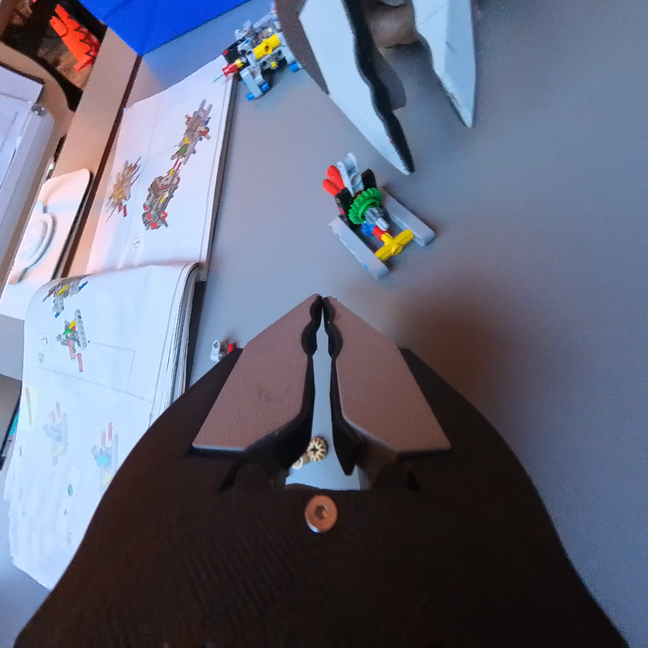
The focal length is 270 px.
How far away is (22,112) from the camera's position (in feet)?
0.986

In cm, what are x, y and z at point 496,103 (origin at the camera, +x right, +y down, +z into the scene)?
(10.3, -13.1, 16.2)

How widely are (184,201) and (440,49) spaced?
0.238 metres

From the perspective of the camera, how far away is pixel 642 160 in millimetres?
126

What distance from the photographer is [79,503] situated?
0.745 feet

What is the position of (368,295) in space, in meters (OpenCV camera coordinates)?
(0.028, -0.017, 0.167)

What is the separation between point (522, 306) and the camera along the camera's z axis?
132 millimetres

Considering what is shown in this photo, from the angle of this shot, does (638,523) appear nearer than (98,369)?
Yes

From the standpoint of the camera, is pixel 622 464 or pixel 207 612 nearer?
pixel 207 612

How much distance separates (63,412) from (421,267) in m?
0.335

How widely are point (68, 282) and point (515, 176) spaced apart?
1.232 ft

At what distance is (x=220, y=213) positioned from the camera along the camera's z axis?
247 millimetres

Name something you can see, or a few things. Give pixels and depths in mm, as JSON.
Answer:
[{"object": "small brick assembly", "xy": [375, 217], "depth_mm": 153}, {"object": "grey table", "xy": [525, 315], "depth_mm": 131}]

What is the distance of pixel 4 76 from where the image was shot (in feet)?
0.983

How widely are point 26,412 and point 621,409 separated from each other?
1.485ft

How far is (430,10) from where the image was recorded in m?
0.110

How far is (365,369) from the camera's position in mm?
87

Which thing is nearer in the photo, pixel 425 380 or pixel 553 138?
pixel 425 380
